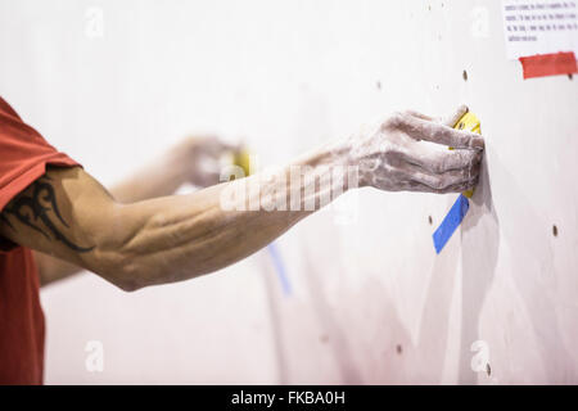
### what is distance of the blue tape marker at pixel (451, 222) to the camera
The depth is 35.7 inches.

